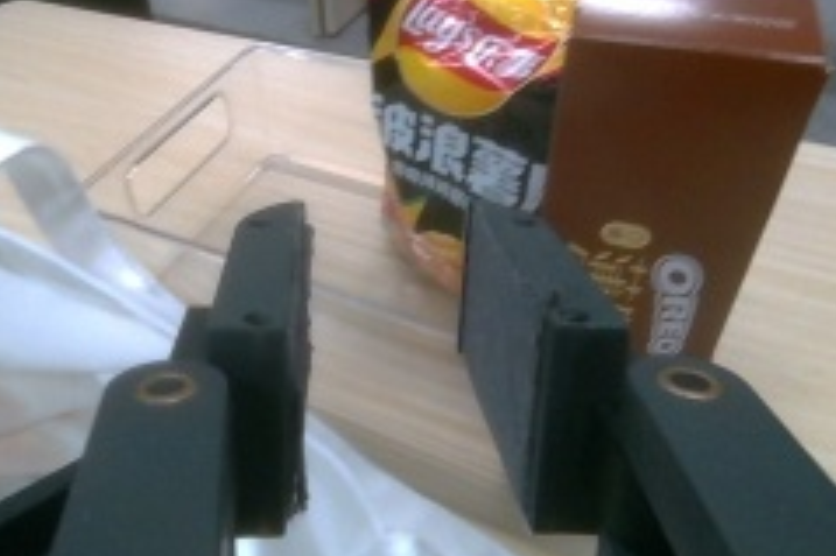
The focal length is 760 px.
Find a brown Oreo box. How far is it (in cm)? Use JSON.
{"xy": [676, 145], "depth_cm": 17.7}
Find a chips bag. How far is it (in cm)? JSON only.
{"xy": [470, 22], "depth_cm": 26.1}
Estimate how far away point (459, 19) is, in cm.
26.2
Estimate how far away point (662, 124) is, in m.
0.175
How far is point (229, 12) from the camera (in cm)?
203.2
